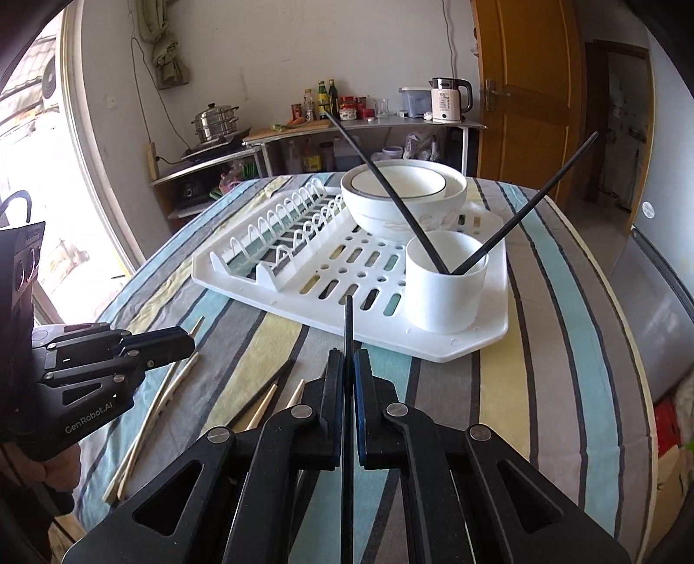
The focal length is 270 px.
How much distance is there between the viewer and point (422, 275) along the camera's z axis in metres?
0.183

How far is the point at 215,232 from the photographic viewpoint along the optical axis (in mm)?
430

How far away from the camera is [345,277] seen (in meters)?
0.284

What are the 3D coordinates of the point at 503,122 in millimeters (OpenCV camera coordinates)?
(845, -901, 1023)

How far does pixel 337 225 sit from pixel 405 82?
1.478 m

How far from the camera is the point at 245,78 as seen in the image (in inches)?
46.96

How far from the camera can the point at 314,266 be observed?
1.002 feet

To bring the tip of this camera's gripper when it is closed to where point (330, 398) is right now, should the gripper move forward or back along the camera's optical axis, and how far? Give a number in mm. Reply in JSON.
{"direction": "back", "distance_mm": 43}

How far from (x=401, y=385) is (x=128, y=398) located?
18.4 centimetres

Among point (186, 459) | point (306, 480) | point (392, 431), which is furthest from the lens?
point (306, 480)

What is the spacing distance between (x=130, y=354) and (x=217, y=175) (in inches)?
60.08

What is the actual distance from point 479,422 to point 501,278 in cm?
15.0

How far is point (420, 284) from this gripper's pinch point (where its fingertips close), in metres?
0.091

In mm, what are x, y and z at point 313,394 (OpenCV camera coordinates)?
(-11, 37, 91)

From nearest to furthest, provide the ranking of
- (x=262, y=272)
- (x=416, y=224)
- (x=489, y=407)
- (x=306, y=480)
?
(x=306, y=480)
(x=489, y=407)
(x=416, y=224)
(x=262, y=272)

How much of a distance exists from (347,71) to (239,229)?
56.83 inches

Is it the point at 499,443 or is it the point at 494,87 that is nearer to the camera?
the point at 499,443

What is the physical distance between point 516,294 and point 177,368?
36.0 centimetres

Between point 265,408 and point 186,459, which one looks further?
point 265,408

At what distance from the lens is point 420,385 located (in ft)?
0.626

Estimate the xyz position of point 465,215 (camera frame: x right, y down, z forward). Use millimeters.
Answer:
(179, -112, 356)

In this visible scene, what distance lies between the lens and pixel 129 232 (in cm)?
107.8

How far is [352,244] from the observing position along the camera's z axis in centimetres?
33.2

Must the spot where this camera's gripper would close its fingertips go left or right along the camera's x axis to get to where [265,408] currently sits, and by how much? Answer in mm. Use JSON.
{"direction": "left", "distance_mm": 63}

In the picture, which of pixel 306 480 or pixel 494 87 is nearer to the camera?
pixel 306 480

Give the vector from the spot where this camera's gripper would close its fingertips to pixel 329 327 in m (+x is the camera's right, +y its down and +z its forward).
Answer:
(-0.014, -0.006, 0.097)

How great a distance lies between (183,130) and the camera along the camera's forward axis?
1353mm
